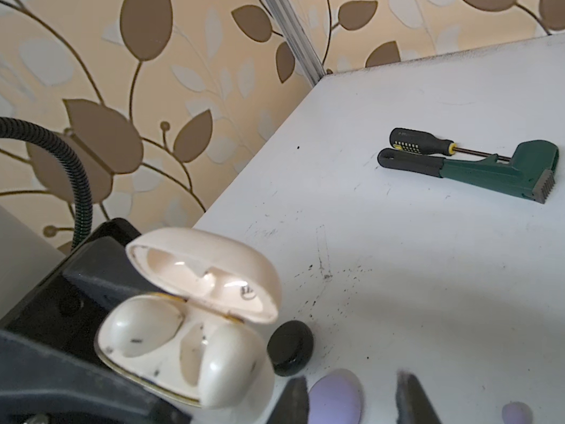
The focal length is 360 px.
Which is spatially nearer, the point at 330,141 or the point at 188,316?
the point at 188,316

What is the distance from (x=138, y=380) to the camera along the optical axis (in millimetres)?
114

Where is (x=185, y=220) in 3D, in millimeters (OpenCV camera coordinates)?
(-182, 12, 750)

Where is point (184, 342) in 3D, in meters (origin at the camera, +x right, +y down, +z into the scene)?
(-0.027, 0.035, 0.114)

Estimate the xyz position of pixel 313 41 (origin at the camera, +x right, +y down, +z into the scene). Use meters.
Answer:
(0.074, -0.366, 0.806)

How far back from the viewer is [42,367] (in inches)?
5.31

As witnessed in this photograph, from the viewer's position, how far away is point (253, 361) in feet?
0.34

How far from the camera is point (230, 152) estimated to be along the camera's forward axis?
31.00 inches

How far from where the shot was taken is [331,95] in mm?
743

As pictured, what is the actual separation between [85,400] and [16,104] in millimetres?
581

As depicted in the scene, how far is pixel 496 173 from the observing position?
0.34m

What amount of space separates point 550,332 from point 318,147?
0.45 meters

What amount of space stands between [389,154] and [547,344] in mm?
283

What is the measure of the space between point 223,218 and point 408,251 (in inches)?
14.28

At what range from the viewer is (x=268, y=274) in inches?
4.41

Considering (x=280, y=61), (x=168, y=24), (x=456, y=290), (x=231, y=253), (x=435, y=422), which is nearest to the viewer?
(x=435, y=422)

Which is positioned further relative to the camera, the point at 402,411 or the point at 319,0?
the point at 319,0

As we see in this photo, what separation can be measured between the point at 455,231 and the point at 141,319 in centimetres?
31.6

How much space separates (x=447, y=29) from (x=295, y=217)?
410mm

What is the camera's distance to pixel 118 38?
633mm

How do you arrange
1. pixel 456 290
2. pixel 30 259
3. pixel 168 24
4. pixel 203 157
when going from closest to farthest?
1. pixel 30 259
2. pixel 456 290
3. pixel 168 24
4. pixel 203 157

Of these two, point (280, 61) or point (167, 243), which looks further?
point (280, 61)

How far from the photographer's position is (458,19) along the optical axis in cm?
55.3
